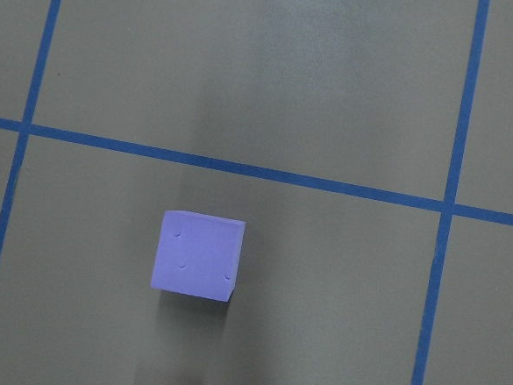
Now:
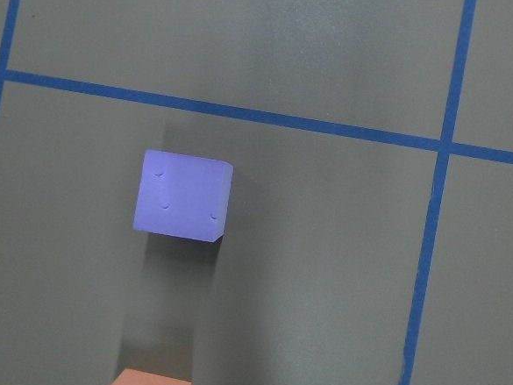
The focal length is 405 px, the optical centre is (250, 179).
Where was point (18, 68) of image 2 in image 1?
[43, 123]
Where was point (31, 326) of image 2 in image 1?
[46, 372]
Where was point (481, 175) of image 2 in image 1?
[483, 236]
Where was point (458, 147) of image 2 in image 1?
[460, 209]
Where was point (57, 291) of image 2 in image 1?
[72, 339]
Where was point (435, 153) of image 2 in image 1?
[438, 213]
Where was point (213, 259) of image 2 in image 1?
[224, 311]
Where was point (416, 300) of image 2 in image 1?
[420, 356]
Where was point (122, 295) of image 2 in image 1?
[135, 344]
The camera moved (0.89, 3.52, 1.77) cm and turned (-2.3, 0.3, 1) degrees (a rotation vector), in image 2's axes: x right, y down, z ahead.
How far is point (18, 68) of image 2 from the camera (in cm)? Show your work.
Same point in image 1: (43, 123)
Lens distortion: small
Corrected for the turn = (43, 123) rotated by (2.3, -0.3, -1) degrees = (38, 110)
Disparity in y = 110 − 68 = 42 px
Pixels from centre = 110 − 179 = -69 px
Depth = (focal length × move down − pixels from centre × move ahead) / disparity = (405 × 3.52 − (-69) × 1.77) / 42 = (1425.6 − (-122.13)) / 42 = 1547.73 / 42 = 36.9 cm
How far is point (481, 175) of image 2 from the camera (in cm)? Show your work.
Same point in image 1: (483, 236)
Lens distortion: small
Corrected for the turn = (483, 236) rotated by (2.3, -0.3, -1) degrees = (480, 215)
Disparity in y = 215 − 175 = 40 px
Pixels from centre = 215 − 179 = 36 px
Depth = (focal length × move down − pixels from centre × move ahead) / disparity = (405 × 3.52 − 36 × 1.77) / 40 = (1425.6 − 63.72) / 40 = 1361.88 / 40 = 34.0 cm
